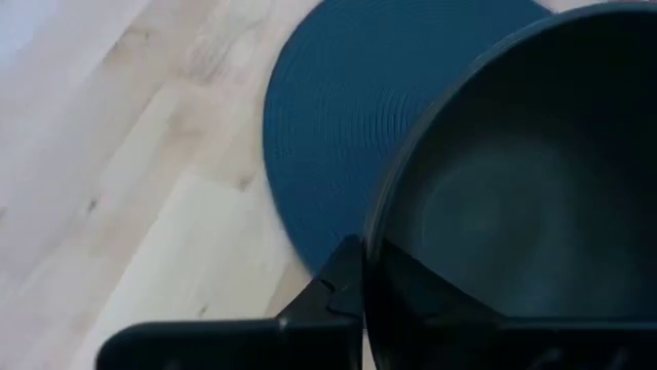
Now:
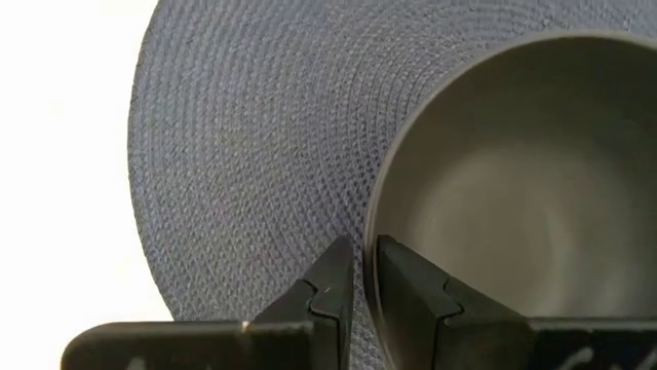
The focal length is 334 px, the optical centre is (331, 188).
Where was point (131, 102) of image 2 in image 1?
[268, 89]
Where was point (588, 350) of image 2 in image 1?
on the gripper
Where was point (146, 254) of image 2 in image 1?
[265, 182]
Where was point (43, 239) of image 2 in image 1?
[193, 163]
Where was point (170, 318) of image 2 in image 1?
[275, 227]
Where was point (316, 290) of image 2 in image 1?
on the gripper
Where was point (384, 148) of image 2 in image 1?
[419, 145]
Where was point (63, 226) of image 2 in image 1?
[208, 157]
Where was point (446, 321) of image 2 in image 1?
on the gripper
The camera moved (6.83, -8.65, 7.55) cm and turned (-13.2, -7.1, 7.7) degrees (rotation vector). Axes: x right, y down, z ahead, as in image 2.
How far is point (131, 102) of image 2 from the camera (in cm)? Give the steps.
Same point in image 1: (268, 89)
Lens distortion: small
Corrected for the turn = (268, 89) rotated by (13.2, 7.1, -7.7) degrees = (287, 8)
Parallax in x = 287 - 131 = 156 px
Pixels from centre = 287 - 331 = -44 px
Depth = (focal length * move right - pixels from centre * move ahead) / parallax = (334 * 6.83 - (-44) * 7.55) / 156 = (2281.22 - (-332.2)) / 156 = 2613.42 / 156 = 16.8 cm
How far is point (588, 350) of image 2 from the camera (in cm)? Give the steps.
Same point in image 1: it moves with the camera, so can't triangulate
Depth by eye: about 3.5 cm
